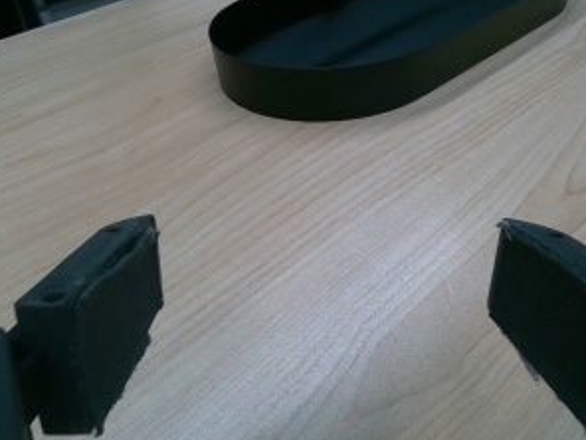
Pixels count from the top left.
Question: Which is nearer in depth, the tray near (x=339, y=88) or the spot at pixel (x=537, y=431)? Tell me briefly. If something is missing from the image, reply 'null'.
Answer: The spot at pixel (x=537, y=431), I think.

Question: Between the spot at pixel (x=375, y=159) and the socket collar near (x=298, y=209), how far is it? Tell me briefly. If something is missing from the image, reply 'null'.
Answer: null

